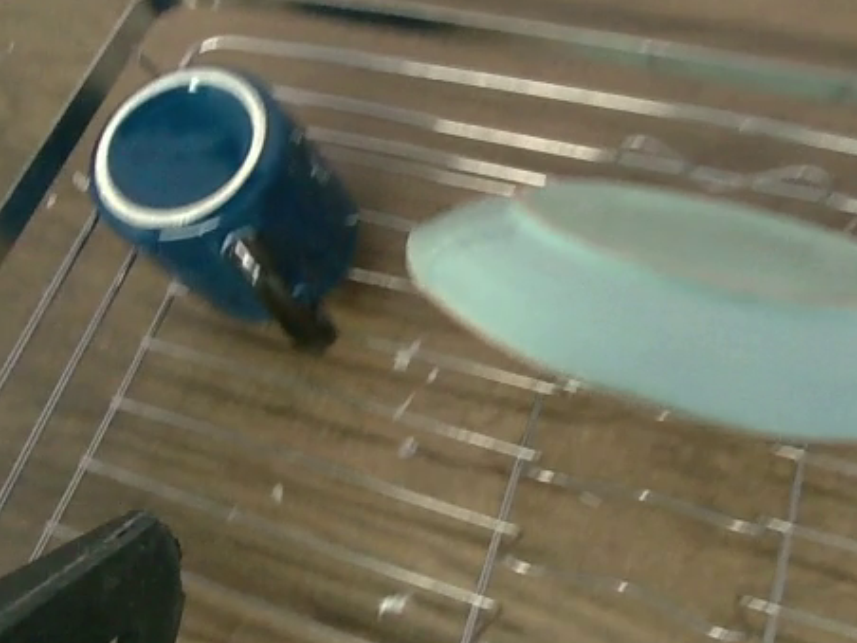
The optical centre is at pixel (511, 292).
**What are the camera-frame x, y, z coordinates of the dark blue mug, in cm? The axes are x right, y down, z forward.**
-11.5, -4.3, 28.1

